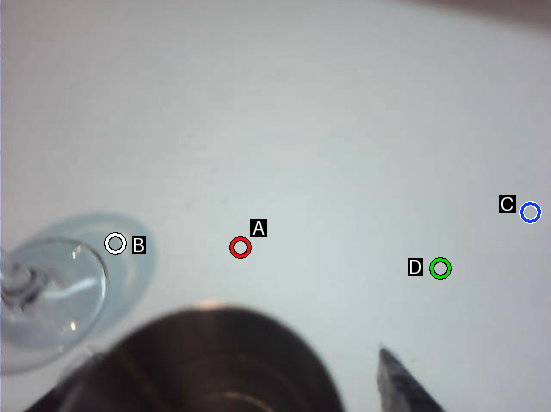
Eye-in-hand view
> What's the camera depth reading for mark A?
22.4 cm.
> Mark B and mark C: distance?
24.8 cm.
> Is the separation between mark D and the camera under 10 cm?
No.
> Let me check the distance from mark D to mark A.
11.1 cm.
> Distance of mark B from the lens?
22.7 cm.
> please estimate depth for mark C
23.9 cm.
